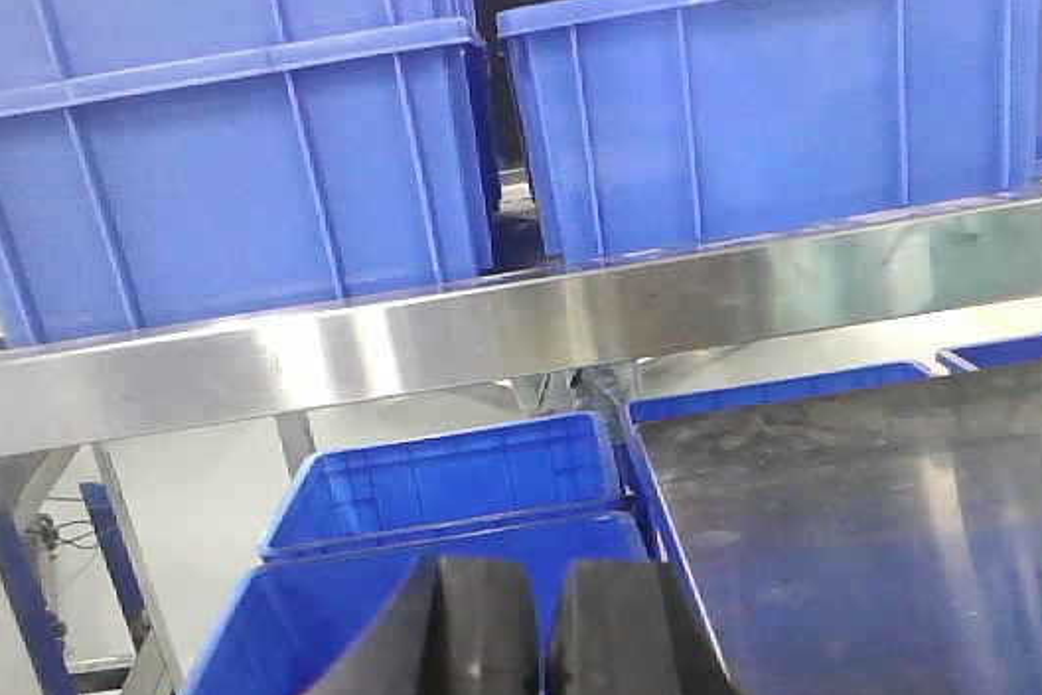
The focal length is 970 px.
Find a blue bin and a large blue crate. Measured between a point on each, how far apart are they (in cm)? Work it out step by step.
Blue bin: pixel (717, 107), depth ≈ 61.8 cm
Large blue crate: pixel (287, 174), depth ≈ 60.7 cm
Gap across the image ≈ 27.3 cm
Depth gap = 61.8 − 60.7 = 1.1 cm
Total distance = √(gap across the image² + depth gap²) = √(27.3² + 1.1²) = 27.3 cm
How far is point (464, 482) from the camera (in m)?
1.370
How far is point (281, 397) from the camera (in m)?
0.610
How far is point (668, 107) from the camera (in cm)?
61.7
